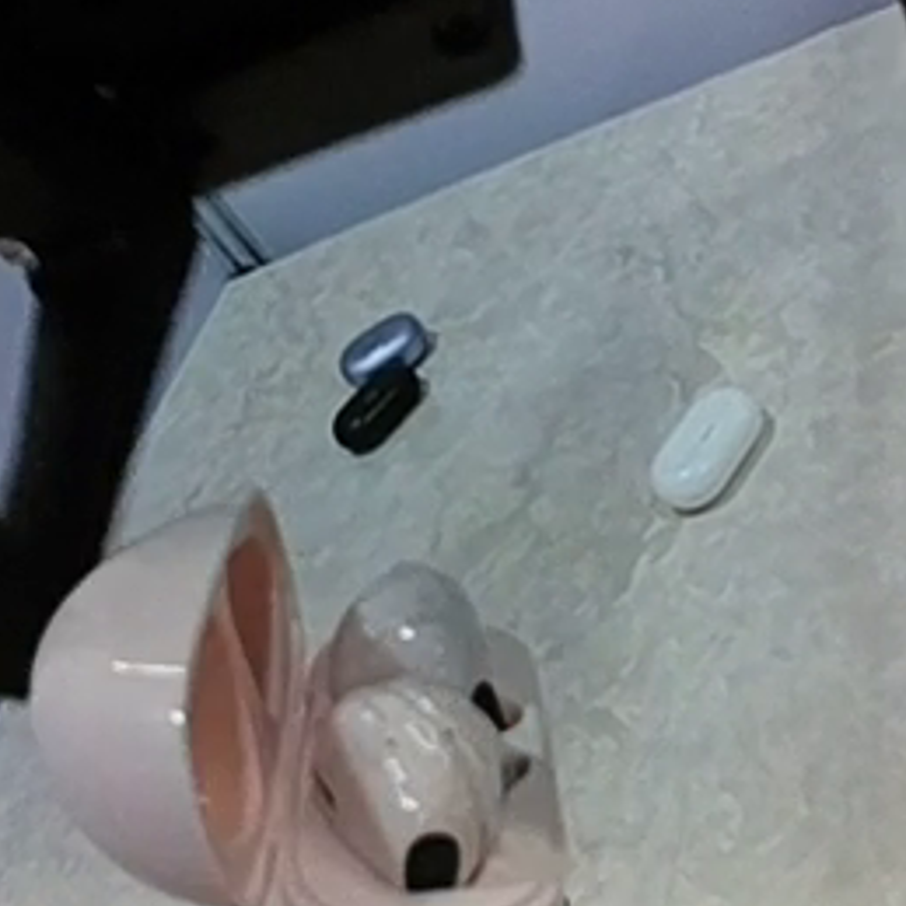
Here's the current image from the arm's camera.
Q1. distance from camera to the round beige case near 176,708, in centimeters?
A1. About 7.7 centimeters from the camera.

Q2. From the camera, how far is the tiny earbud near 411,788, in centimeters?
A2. The depth is 7.9 centimeters.

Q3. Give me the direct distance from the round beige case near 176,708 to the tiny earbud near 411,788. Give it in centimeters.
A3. Roughly 1.7 centimeters in a straight line.

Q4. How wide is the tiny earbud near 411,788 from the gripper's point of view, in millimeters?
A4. About 13 millimeters, judging by the image.

